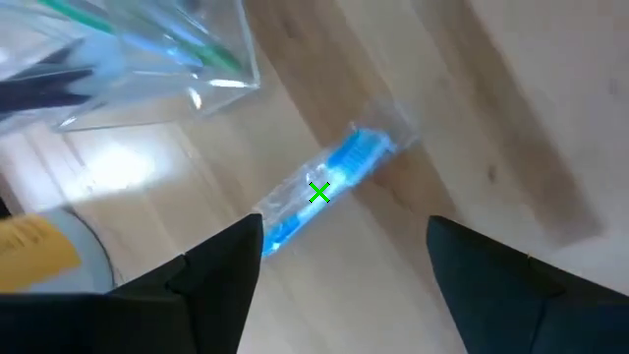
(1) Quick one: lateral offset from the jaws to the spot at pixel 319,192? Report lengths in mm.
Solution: left: 9mm
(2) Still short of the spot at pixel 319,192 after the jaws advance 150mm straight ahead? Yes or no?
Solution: no
